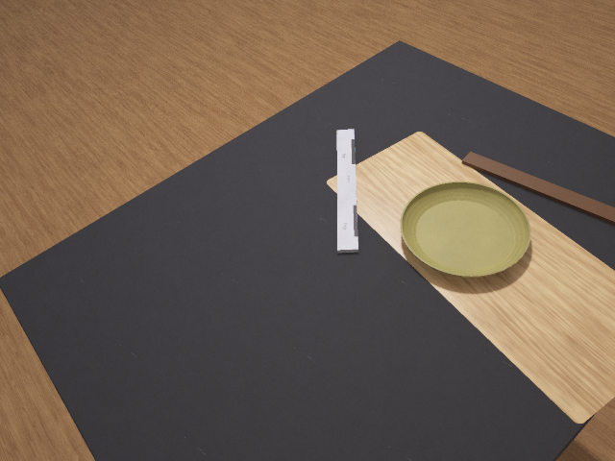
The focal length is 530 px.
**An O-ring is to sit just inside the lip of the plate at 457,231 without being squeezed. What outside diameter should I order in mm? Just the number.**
186

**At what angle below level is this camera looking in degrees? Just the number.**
49

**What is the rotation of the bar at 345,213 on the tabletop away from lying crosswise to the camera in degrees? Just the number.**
88

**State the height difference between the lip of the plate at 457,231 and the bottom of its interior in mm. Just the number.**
20

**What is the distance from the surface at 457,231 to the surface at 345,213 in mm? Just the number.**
180

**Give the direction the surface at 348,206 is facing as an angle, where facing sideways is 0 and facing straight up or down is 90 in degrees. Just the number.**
90

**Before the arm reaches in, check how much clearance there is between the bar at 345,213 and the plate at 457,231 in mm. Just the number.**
67

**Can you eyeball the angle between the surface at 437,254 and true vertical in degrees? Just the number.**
90

